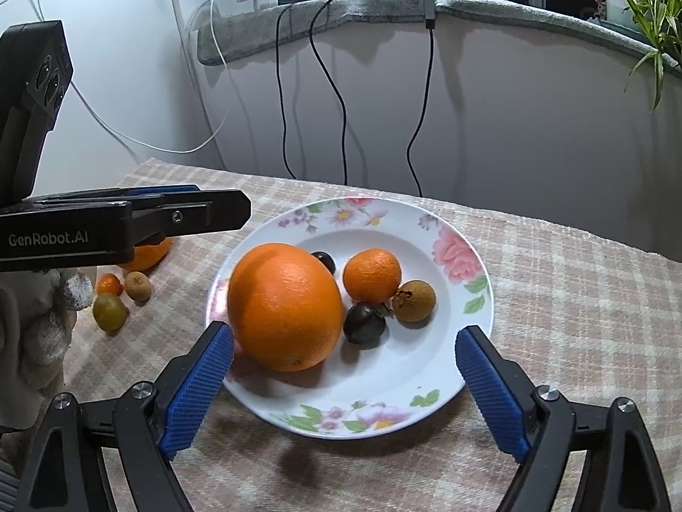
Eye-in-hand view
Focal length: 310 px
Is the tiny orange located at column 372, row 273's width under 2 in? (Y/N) Y
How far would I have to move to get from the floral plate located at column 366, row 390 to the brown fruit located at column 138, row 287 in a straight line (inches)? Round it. around 8 in
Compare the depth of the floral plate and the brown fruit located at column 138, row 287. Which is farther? the brown fruit
